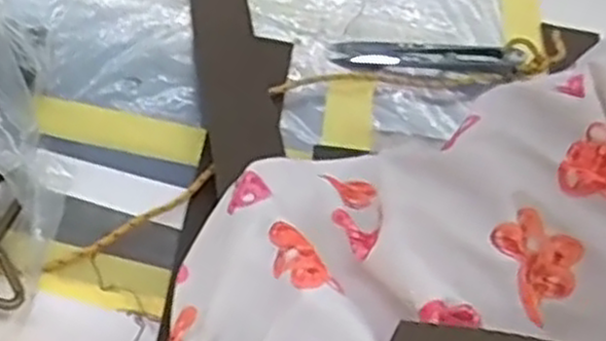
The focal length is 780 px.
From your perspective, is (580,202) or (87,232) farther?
(87,232)

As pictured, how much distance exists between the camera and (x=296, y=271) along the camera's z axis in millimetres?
227

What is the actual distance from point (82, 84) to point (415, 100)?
17.6cm

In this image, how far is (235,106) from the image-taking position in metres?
0.384

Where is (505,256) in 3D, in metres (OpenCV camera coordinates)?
(0.061, 0.026, 0.252)

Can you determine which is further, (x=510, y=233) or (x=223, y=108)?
(x=223, y=108)

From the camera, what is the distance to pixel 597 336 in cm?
27.9

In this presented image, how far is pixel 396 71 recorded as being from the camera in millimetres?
435

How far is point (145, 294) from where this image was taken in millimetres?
308

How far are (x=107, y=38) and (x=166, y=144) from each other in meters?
0.085

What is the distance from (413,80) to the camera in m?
0.432

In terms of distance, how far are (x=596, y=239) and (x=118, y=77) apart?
0.239 metres

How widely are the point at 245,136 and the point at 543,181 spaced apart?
0.492ft

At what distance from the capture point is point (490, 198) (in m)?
0.267

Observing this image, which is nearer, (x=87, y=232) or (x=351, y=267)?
(x=351, y=267)

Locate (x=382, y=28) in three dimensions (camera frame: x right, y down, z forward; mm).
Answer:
(47, -86, 476)

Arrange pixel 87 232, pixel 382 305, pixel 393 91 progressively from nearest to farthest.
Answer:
pixel 382 305 < pixel 87 232 < pixel 393 91

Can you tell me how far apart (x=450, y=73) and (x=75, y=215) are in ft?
0.724

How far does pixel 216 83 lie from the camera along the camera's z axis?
39.6 cm

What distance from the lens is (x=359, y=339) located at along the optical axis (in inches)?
8.34

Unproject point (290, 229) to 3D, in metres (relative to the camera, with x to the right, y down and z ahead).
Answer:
(-0.004, 0.018, 0.242)

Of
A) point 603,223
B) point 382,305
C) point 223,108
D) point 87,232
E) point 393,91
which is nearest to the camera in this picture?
point 382,305

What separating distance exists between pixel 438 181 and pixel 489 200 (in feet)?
0.058
